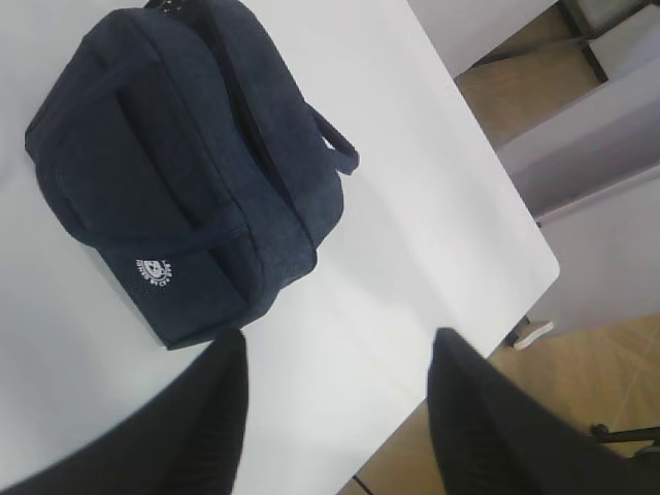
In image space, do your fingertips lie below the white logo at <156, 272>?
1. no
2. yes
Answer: 2
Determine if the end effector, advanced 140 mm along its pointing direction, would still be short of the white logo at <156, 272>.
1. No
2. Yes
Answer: 2
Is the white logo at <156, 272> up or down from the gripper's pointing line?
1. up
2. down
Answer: 2
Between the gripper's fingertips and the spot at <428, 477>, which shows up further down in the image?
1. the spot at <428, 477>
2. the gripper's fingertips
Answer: 1
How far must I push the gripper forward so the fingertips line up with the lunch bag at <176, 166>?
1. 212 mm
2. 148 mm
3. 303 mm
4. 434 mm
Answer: 1
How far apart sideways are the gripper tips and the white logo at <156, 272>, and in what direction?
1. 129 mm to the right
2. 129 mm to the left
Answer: 2
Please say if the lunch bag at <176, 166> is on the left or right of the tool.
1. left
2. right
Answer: 1
